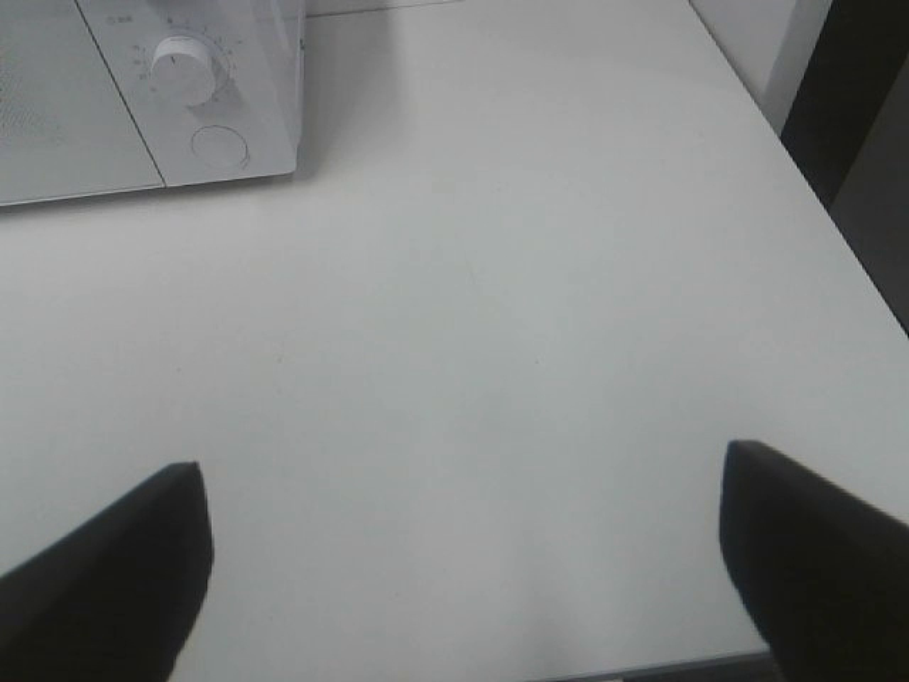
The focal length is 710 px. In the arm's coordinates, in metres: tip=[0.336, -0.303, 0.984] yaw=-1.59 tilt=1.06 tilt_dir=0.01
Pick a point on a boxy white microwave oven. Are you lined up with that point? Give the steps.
Boxy white microwave oven: pixel (85, 100)
Going straight down, the gripper lands: below the picture
Offset right in the picture: about -0.225 m
Offset up in the picture: about 0.333 m
Picture right, in the arm's axes = (cos(yaw), sin(yaw)) = (cos(-1.59), sin(-1.59)) = (-0.019, -1.000)
Picture up, in the arm's axes = (-sin(yaw), cos(yaw)) = (1.000, -0.019)
Move = offset right * picture right + offset up * picture up = -0.225 * (-0.019, -1.000) + 0.333 * (1.000, -0.019) = (0.337, 0.219) m
New position = tip + move = (0.336, -0.303) + (0.337, 0.219) = (0.673, -0.084) m
Length of the move = sqrt(0.337^2 + 0.219^2) = 0.402 m
Lined up (within 0.02 m)? 0.402 >= 0.02, so no
